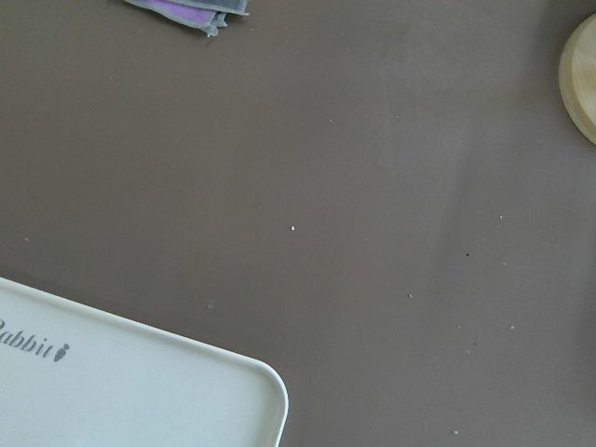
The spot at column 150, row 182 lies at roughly 15.0 in from the camera.
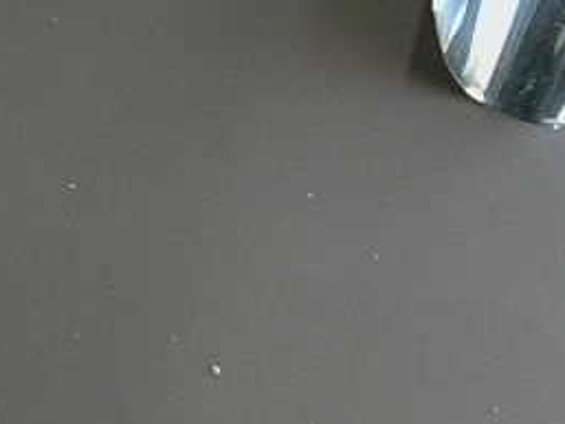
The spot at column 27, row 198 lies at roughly 11.8 in from the camera.
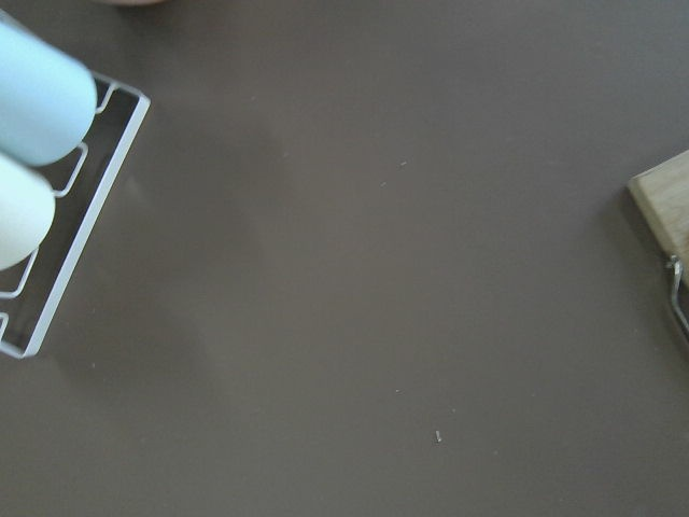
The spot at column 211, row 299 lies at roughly 15.0 in from the camera.
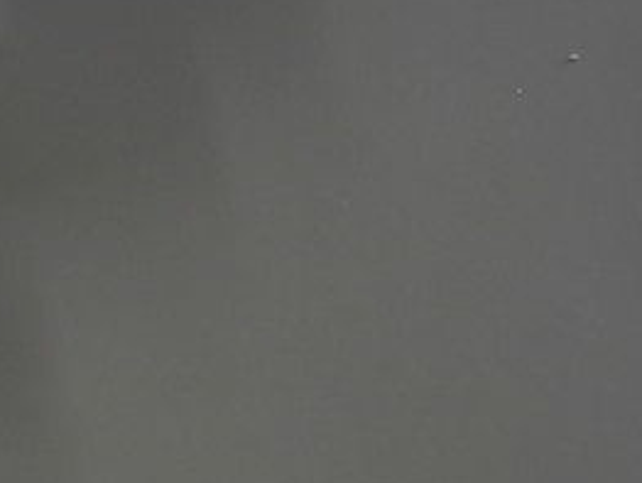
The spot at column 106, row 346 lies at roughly 15.5 in from the camera.
